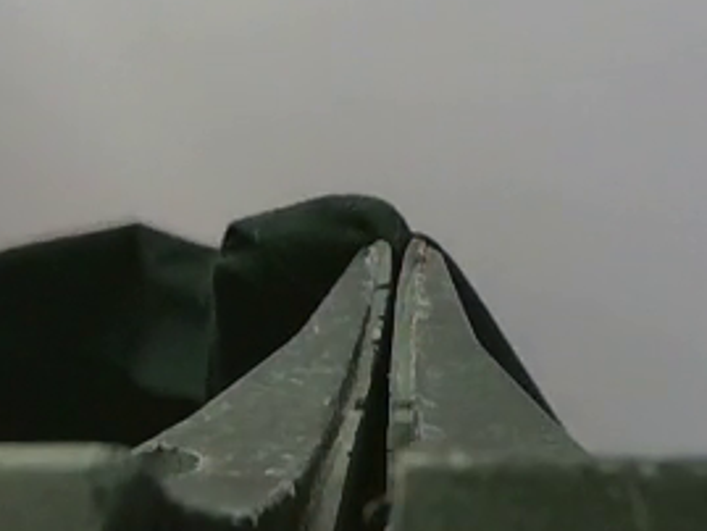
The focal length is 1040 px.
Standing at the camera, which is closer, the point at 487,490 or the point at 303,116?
the point at 487,490

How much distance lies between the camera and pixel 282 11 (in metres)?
0.739

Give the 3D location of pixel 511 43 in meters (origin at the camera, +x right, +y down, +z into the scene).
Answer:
(0.102, -0.143, 0.652)

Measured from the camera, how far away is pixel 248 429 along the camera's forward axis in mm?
85

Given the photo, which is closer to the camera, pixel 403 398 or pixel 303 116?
pixel 403 398

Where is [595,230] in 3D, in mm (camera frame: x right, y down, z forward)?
(162, -24, 683)

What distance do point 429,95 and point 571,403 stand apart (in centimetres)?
24.5

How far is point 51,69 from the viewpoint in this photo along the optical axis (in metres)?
0.906

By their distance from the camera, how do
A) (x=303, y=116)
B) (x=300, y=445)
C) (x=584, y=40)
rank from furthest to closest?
(x=303, y=116)
(x=584, y=40)
(x=300, y=445)

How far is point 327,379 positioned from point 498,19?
22.98 inches

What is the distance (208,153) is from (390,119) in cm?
18.3

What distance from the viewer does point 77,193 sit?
95.7 cm

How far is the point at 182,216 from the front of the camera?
0.893 metres

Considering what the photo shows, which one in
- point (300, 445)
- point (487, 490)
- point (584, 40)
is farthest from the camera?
point (584, 40)

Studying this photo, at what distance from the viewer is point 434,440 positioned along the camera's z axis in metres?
0.081

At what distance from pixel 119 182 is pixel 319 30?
0.279m

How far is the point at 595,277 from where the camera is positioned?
700 mm

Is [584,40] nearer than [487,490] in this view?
No

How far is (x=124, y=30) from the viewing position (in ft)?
2.743

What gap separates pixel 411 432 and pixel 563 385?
2.250 feet

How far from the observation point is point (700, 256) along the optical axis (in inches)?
25.68

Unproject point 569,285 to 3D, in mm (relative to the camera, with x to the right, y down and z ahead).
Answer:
(149, 13, 712)
